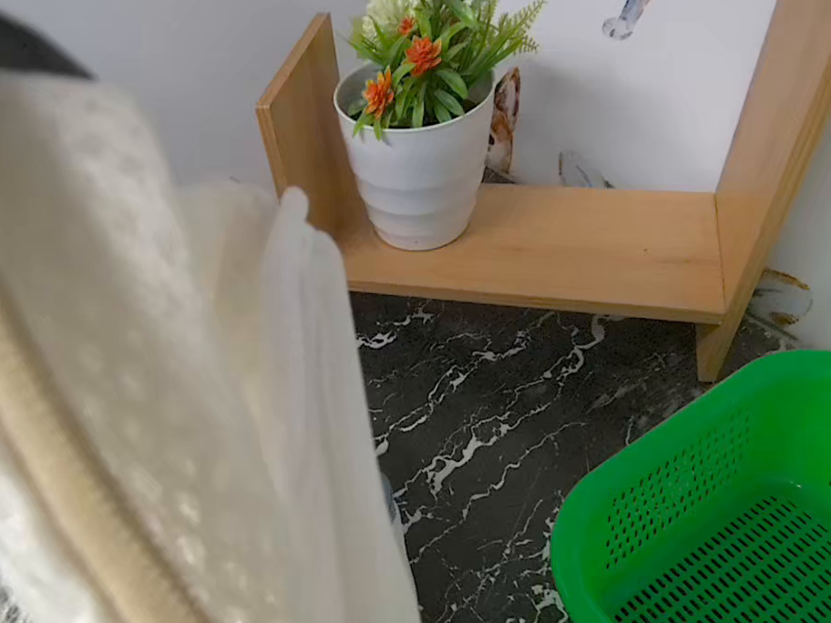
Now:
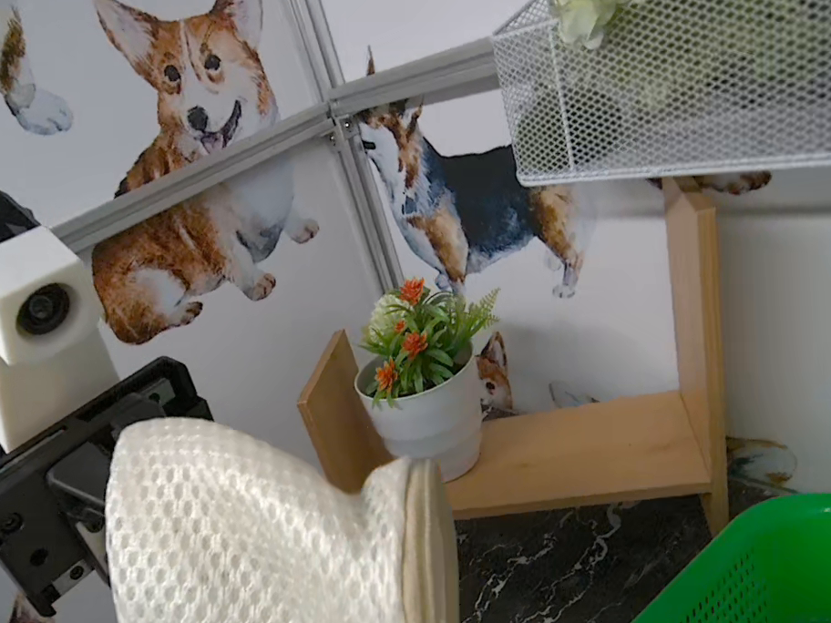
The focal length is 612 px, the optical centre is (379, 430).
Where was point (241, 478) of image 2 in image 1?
moved
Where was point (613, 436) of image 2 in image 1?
[627, 235]
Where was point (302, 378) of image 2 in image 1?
[263, 74]
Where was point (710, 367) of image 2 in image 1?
[786, 175]
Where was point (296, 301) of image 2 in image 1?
out of view
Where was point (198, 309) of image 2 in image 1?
out of view
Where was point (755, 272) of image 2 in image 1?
out of view
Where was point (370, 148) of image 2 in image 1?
out of view
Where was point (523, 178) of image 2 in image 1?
out of view
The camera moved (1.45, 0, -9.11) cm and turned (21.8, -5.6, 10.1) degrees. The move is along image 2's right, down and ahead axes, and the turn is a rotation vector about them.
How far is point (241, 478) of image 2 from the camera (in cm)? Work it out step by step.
Match in image 1: it moved, so can't triangulate
Depth ≈ 16.1 cm
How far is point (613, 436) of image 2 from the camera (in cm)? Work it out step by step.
Match in image 1: (627, 235)
Lens distortion: small, but non-square pixels can throw off triangulation
Depth ≈ 62.9 cm
